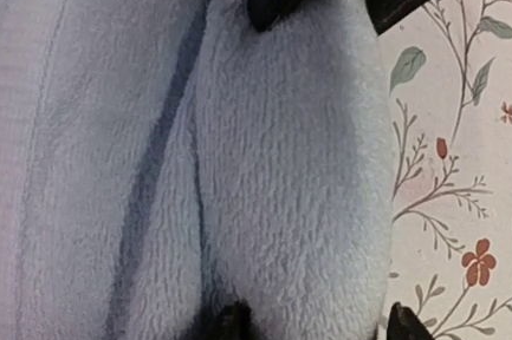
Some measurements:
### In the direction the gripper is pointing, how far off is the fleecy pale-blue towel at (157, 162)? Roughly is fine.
Roughly 3 centimetres.

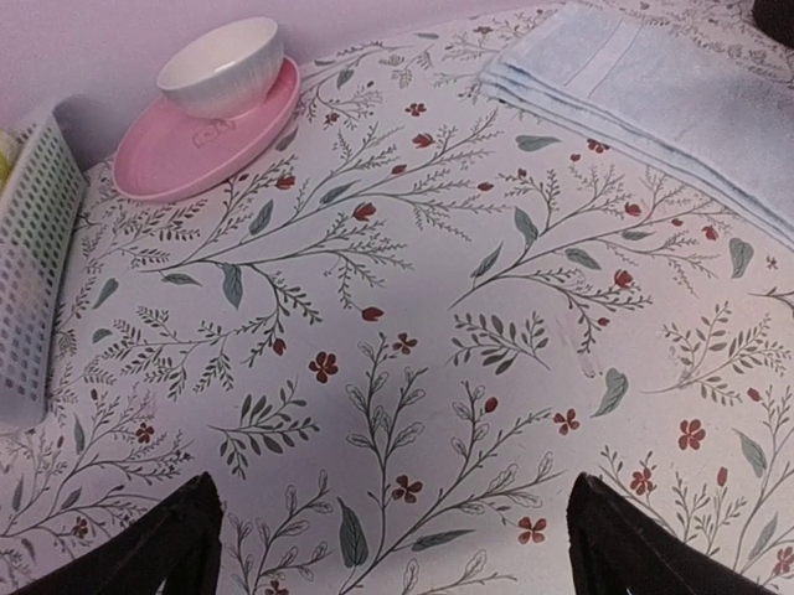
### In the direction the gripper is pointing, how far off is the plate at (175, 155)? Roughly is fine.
Roughly 31 centimetres.

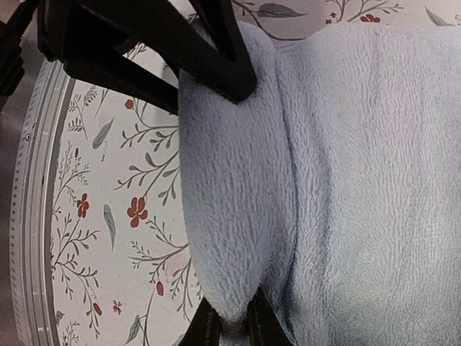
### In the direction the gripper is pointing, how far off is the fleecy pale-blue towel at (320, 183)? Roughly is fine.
Roughly 2 centimetres.

